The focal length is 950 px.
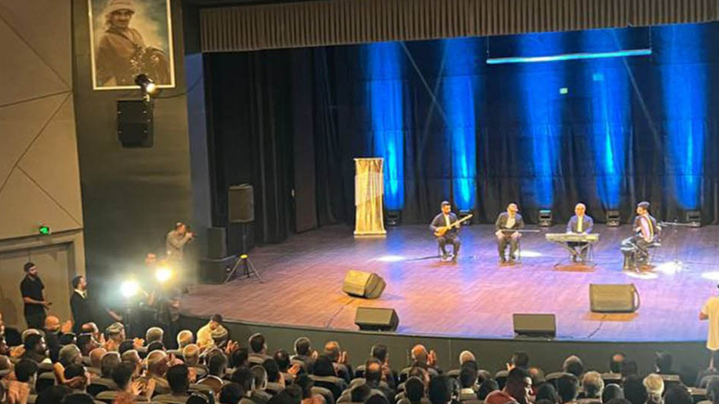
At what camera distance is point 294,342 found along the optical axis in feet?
39.3

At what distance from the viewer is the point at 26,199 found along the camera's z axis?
15383mm

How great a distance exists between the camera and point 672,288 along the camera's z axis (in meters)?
13.2

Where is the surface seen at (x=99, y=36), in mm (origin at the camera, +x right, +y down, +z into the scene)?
(-4234, -2700, 15861)

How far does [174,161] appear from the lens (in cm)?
1586

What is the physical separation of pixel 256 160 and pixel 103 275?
4677mm

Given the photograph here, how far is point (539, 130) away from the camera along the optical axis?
21972 mm

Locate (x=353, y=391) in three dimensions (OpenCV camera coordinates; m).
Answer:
(-0.04, 1.32, 6.56)

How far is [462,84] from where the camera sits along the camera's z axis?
22408 mm

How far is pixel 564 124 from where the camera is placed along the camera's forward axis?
2175 cm

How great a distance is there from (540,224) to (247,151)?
6.92m

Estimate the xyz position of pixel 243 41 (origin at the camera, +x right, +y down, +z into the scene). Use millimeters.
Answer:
(-1923, -2654, 15948)

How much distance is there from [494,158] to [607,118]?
2810mm

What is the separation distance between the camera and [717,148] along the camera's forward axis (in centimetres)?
2039

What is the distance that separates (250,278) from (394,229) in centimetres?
682

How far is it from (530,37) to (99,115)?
9837 millimetres

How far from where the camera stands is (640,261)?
14746 mm

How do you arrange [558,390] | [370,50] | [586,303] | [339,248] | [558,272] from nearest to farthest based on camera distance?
[558,390] → [586,303] → [558,272] → [339,248] → [370,50]

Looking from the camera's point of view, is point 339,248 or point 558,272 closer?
point 558,272

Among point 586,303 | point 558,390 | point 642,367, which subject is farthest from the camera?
point 586,303

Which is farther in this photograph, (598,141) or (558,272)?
(598,141)

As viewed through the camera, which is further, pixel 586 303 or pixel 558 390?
pixel 586 303

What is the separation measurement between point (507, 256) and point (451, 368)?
5915mm
